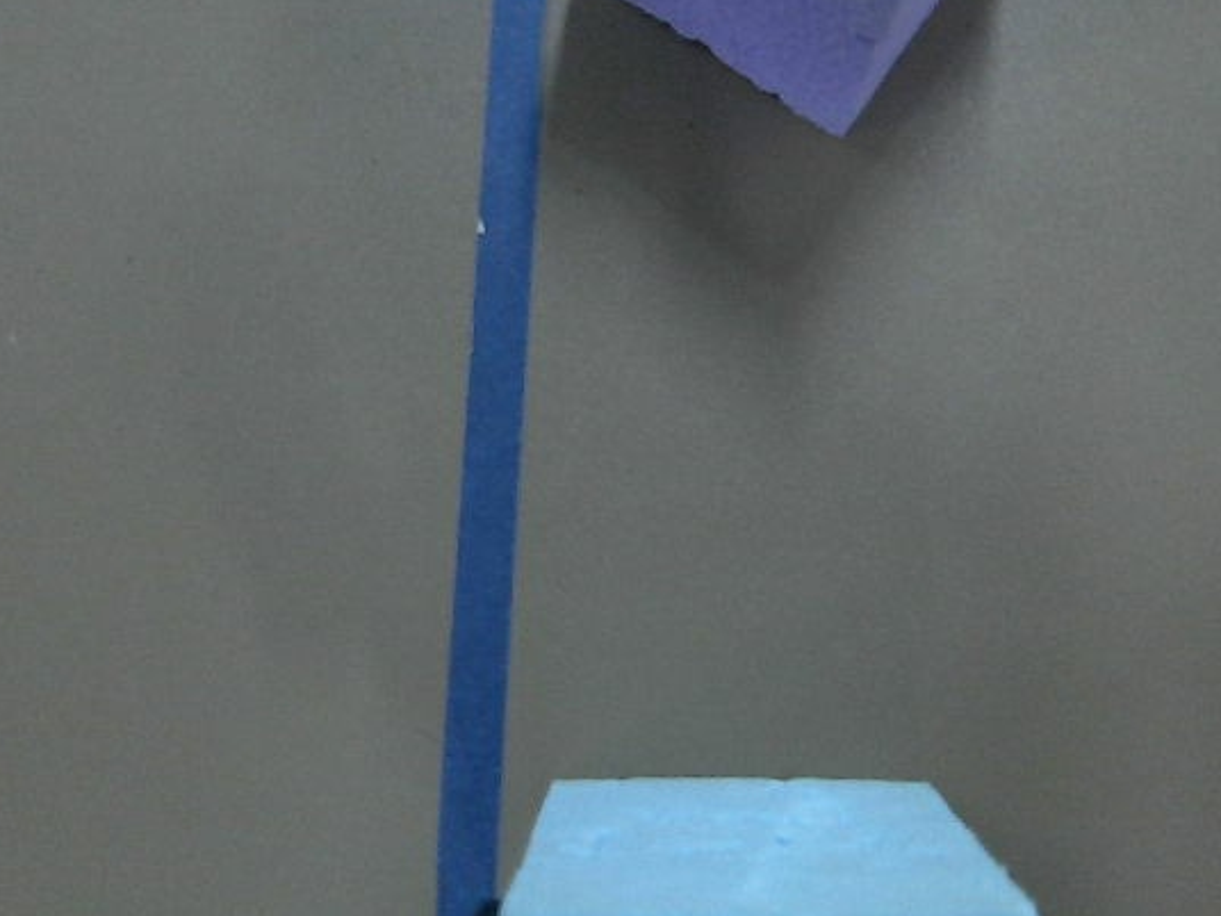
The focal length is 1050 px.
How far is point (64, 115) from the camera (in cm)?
19.0
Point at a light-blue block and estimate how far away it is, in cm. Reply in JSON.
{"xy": [623, 851], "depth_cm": 13.7}
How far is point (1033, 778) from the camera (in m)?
0.174
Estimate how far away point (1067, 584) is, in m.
0.178
